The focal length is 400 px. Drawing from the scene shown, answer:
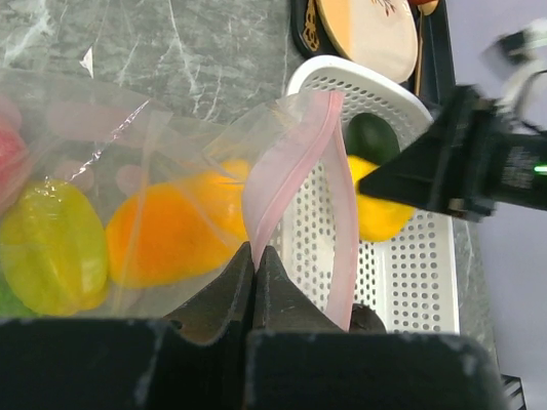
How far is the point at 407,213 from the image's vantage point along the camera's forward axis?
0.406 metres

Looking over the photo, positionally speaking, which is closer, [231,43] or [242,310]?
[242,310]

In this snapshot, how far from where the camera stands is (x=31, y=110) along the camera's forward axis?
294 mm

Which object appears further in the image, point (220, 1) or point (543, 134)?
point (220, 1)

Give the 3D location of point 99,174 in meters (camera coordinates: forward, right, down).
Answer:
(0.305, -0.132, -0.023)

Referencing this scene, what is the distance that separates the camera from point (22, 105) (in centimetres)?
29.1

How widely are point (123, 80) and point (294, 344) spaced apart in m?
0.353

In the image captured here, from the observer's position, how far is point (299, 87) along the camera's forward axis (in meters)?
0.339

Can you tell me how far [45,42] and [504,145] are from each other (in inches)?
14.24

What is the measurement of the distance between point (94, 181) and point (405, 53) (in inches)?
19.24

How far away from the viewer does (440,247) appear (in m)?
0.451

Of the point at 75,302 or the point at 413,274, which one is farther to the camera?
the point at 413,274

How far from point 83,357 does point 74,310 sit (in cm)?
23.9

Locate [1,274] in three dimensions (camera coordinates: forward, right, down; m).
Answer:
(0.241, -0.164, 0.042)

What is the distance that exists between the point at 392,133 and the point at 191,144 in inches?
9.48

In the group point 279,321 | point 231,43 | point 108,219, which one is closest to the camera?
point 279,321

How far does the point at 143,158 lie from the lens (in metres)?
0.329

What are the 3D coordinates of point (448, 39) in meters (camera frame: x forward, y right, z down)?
(0.677, 0.299, -0.283)

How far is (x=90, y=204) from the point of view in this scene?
286 millimetres

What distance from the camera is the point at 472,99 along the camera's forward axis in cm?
30.1

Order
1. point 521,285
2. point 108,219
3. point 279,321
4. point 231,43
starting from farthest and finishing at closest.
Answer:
point 521,285, point 231,43, point 108,219, point 279,321

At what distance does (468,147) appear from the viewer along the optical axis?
310 millimetres

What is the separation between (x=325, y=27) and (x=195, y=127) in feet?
0.779
